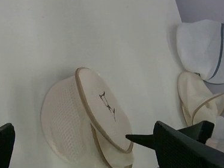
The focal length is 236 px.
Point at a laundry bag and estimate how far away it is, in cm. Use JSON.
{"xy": [76, 123], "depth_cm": 35.7}
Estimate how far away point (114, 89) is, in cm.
51.9
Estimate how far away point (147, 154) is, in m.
0.534
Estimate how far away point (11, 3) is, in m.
0.412
